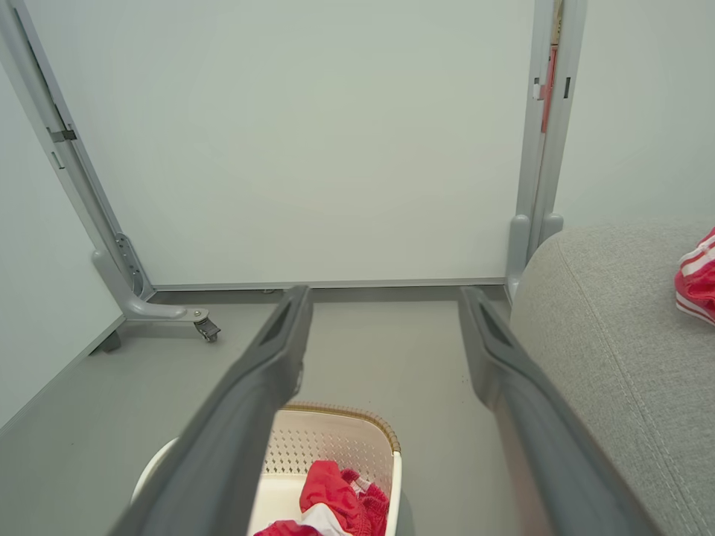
Calculate the distance from pixel x=701, y=135 to pixel x=418, y=73. Measure in cm. Around 54.1 cm.
Check: pixel x=388, y=112 nearer than 130 cm to camera? Reply YES or NO. YES.
In this image, which is closer: pixel x=569, y=137 or pixel x=261, y=295? Pixel x=569, y=137.
Estimate the camera's range to pixel x=188, y=336. Measure in cm. Around 93.5 cm.
